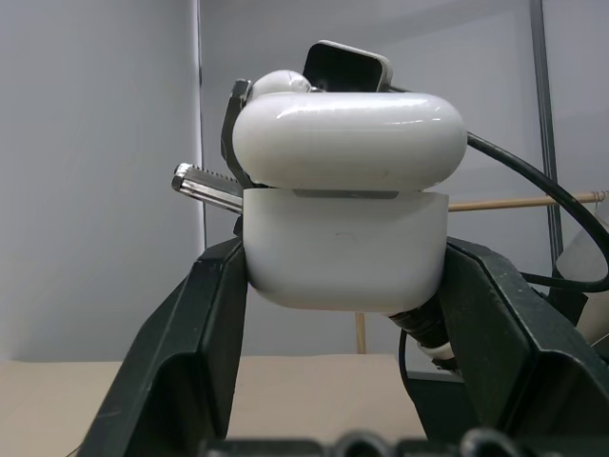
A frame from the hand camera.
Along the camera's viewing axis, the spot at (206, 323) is 63 millimetres out.
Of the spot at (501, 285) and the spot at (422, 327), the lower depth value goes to the spot at (501, 285).
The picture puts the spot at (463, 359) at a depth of 80 millimetres.
